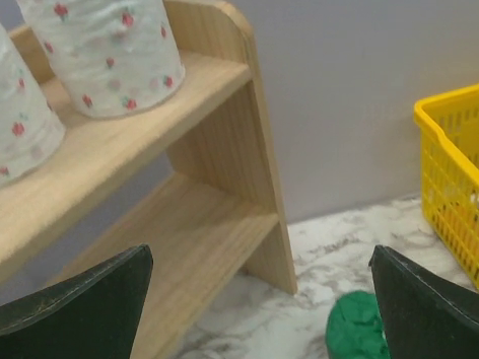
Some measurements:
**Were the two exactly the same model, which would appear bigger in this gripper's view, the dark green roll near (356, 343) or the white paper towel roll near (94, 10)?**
The white paper towel roll

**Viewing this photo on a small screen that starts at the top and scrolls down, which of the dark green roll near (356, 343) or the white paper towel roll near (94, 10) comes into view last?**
The dark green roll

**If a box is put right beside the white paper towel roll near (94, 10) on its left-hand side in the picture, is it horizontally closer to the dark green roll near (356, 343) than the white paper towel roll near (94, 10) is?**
No

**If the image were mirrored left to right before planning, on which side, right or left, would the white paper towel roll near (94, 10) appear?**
Right

